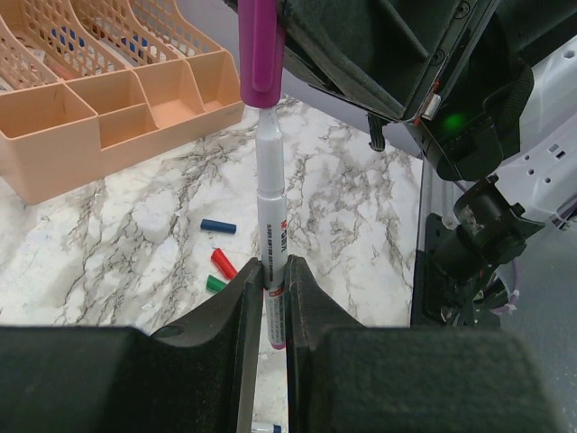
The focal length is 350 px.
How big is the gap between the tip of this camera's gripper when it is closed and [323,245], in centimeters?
31.7

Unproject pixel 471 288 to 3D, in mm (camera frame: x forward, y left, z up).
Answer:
(486, -248, -93)

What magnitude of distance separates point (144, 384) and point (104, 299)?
34.0 centimetres

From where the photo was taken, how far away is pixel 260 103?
93 mm

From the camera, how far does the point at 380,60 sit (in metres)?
0.127

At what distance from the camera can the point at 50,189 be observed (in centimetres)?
36.9

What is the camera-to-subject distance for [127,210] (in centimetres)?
40.0

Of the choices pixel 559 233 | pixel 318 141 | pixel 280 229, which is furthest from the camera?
pixel 559 233

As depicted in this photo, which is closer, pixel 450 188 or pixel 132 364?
pixel 132 364

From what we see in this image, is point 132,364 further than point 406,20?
No

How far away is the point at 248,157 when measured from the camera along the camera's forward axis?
20.73 inches

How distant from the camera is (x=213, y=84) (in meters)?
0.557

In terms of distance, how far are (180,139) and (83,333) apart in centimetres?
48.8

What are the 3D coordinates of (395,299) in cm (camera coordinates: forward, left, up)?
(44.5, -13.1, -9.8)

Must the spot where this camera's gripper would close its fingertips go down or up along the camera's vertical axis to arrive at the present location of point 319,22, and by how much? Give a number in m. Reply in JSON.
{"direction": "up", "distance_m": 0.068}

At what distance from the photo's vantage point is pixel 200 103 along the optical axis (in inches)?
19.45

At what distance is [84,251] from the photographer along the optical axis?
1.158 feet

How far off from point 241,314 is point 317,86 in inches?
4.20

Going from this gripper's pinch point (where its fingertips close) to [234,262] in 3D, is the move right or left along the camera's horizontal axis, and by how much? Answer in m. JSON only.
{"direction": "left", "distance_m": 0.058}

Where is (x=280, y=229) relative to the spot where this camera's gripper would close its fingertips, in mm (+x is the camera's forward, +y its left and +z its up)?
(-27, -3, 16)

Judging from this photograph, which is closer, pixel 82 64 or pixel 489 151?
pixel 489 151

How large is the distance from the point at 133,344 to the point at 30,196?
41.0 centimetres

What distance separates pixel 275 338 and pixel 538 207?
340 millimetres

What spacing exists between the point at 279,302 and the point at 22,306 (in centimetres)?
27.8

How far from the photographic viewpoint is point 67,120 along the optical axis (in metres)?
0.393

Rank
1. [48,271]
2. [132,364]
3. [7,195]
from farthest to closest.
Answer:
[7,195], [48,271], [132,364]

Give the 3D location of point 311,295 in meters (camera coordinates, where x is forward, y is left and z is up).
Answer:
(0.100, -0.006, -0.021)
